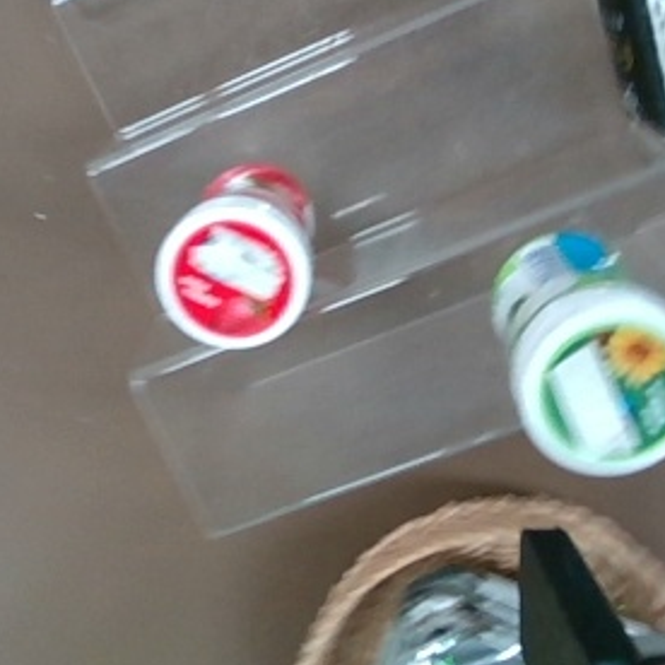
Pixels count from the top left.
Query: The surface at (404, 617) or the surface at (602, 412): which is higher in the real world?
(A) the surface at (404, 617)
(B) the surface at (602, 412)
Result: (B) the surface at (602, 412)
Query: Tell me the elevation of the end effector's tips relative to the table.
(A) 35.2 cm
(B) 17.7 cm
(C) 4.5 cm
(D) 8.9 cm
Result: (A) 35.2 cm
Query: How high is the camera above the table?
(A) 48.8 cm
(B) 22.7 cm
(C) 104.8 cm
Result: (A) 48.8 cm
